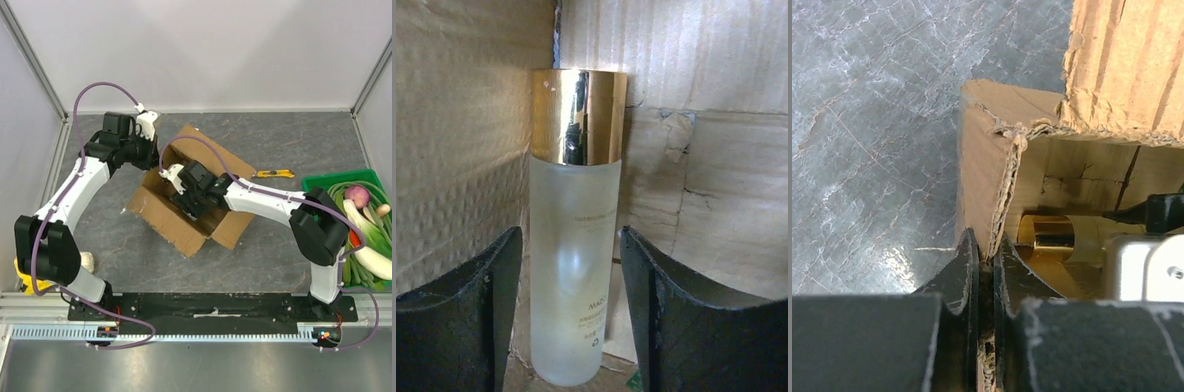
fingertips to the gold cap at 577,116 - 0.054 m
